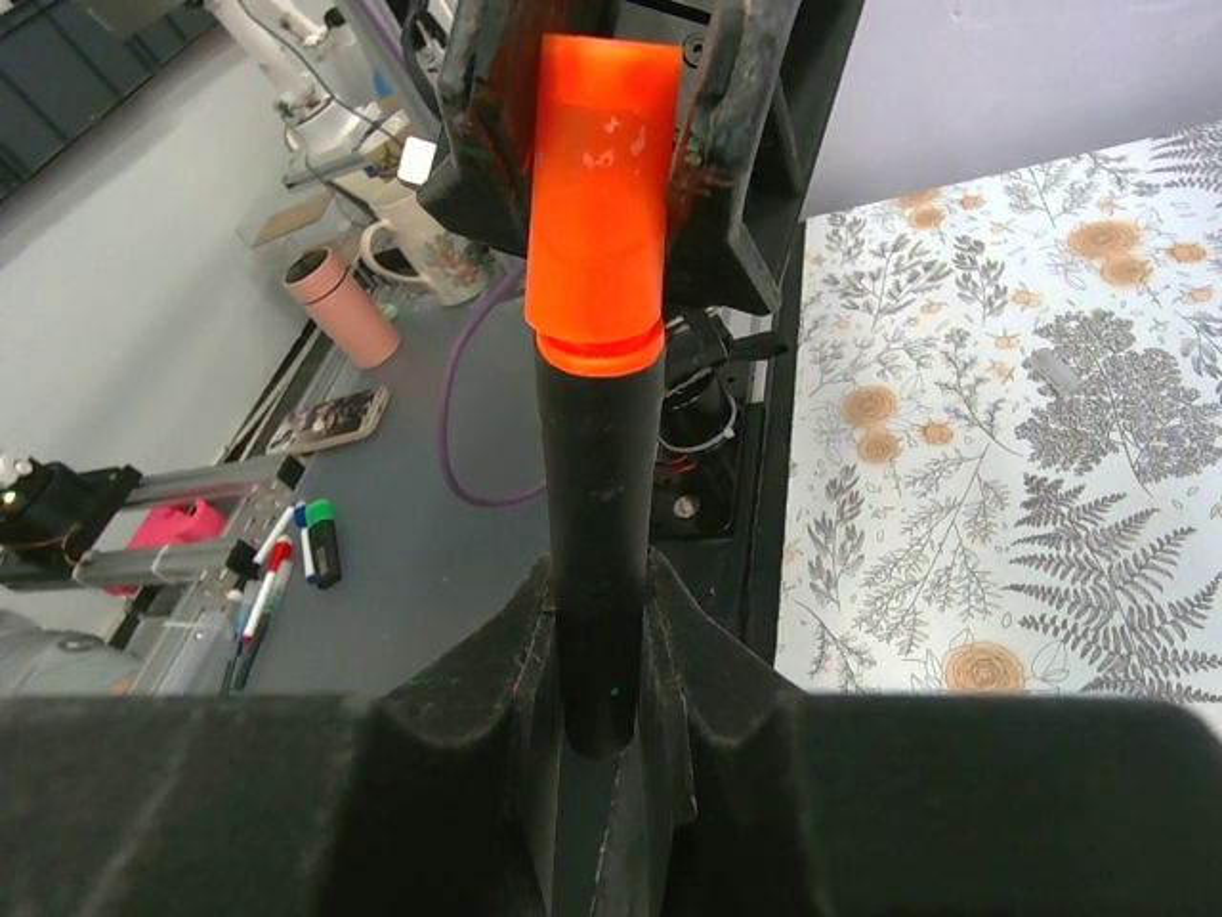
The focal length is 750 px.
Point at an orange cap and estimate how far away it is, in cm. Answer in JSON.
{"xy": [608, 94], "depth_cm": 7.1}
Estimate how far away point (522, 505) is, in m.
0.634
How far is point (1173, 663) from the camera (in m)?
0.366
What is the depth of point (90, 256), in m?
2.038
